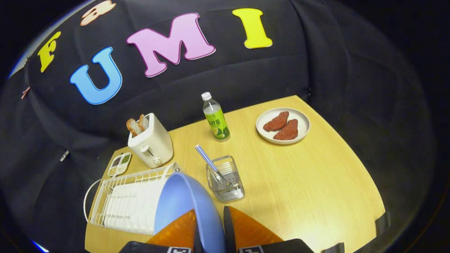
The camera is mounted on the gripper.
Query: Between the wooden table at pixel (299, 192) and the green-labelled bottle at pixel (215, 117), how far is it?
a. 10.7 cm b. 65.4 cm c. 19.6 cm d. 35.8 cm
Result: d.
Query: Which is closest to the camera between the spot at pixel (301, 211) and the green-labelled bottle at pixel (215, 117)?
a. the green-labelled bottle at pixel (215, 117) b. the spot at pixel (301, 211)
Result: b.
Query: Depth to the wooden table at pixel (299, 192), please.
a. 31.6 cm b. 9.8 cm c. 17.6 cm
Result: a.
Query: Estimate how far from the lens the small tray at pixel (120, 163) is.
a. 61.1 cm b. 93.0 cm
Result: a.
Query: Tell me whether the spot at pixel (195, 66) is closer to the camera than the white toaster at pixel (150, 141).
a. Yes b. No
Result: b.
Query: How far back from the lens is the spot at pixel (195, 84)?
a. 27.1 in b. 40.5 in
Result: a.
